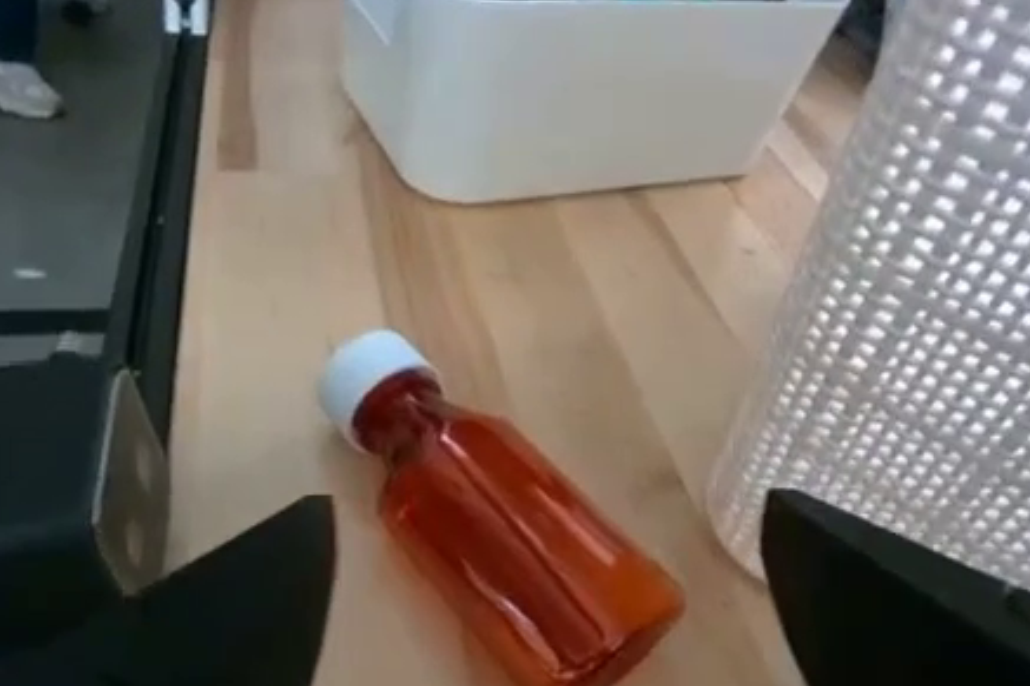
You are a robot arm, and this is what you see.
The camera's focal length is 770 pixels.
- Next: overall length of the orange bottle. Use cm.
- approximately 10.5 cm
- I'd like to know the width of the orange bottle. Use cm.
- approximately 3.9 cm
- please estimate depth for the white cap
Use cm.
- approximately 20.1 cm
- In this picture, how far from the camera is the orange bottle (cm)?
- approximately 16.4 cm
